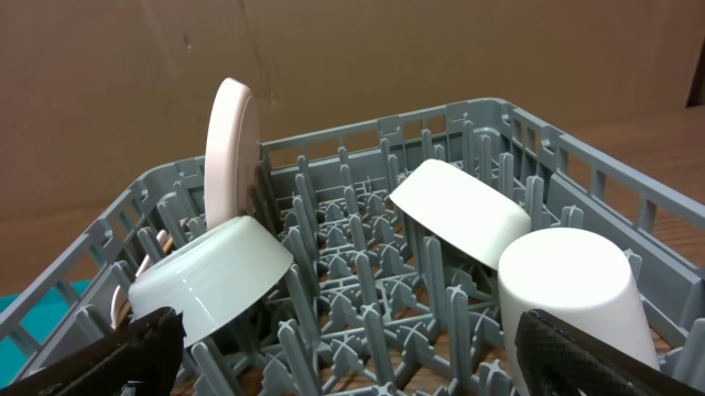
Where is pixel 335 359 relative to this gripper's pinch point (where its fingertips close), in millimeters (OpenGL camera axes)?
(-11, -93, -184)

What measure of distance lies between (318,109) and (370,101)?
0.087 m

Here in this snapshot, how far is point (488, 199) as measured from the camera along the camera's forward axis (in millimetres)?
267

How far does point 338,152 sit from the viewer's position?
49.7cm

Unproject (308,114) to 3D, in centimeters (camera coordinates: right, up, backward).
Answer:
(-6.9, 13.6, -59.9)

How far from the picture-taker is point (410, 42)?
540mm

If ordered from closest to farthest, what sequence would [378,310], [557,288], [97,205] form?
[557,288]
[378,310]
[97,205]

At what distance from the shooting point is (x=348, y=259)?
1.286 ft

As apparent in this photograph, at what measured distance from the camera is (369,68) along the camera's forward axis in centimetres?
55.9

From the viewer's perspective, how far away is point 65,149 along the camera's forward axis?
25.62 inches

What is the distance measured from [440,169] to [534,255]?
0.382 feet

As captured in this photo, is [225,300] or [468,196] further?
[468,196]

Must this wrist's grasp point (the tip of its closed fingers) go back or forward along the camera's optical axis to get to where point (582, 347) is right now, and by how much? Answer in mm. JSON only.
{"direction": "back", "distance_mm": 24}

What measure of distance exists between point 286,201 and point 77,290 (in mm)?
260

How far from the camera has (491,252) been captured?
0.262m

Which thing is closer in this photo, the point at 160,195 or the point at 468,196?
the point at 468,196

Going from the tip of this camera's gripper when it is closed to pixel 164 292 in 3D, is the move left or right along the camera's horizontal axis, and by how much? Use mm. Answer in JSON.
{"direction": "left", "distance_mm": 113}

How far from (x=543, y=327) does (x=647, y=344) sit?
0.446 feet

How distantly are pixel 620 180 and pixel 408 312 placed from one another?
0.204m

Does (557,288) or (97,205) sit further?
(97,205)

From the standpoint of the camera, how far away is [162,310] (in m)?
0.088

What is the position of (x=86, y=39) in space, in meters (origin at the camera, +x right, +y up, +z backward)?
(-0.413, 0.247, -0.554)

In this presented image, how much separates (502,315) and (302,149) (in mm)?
366

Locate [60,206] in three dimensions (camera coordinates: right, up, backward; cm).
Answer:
(-58.2, -2.0, -71.0)

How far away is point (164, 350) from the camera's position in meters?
0.086

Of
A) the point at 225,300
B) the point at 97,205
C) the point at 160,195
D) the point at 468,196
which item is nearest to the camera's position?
the point at 225,300

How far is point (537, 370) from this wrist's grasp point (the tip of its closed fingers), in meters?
0.047
